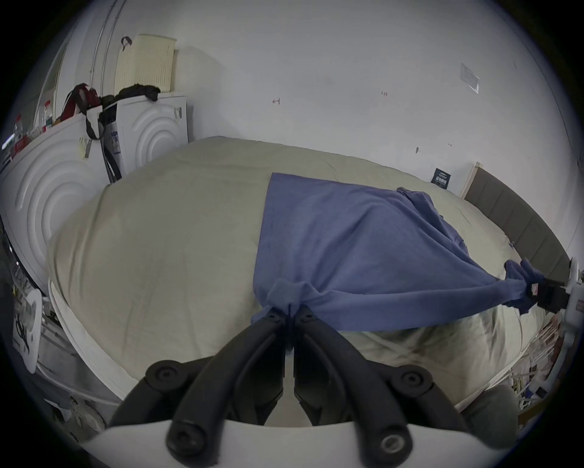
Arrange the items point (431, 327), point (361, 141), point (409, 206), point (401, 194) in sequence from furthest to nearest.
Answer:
point (361, 141), point (401, 194), point (409, 206), point (431, 327)

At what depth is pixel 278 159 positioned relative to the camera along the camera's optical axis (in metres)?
0.647

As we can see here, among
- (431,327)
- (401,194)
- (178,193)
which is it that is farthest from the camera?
(401,194)

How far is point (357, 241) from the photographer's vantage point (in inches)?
11.68

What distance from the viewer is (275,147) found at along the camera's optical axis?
2.657 feet

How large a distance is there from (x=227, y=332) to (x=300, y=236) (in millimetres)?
185

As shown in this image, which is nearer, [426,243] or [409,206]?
[426,243]

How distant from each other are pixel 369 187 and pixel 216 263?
1.617ft

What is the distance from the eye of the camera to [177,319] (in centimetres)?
16.5

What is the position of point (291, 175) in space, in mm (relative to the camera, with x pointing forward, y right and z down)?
(504, -4, -180)

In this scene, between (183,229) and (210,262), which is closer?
(210,262)

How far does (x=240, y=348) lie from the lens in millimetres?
63

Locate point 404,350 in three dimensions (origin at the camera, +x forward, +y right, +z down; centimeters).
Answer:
(16.0, 14.7, 15.2)

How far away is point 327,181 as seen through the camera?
0.509 metres

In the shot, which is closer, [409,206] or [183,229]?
[183,229]

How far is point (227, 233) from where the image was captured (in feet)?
0.955

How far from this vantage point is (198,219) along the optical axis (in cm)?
30.9

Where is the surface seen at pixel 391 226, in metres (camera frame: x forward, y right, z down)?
(0.353, 0.225, -0.019)

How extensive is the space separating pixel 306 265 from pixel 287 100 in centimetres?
105.4

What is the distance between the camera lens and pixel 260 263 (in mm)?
249

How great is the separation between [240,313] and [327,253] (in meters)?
0.157

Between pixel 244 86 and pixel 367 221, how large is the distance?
1118 mm

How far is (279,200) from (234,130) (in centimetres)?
95.6
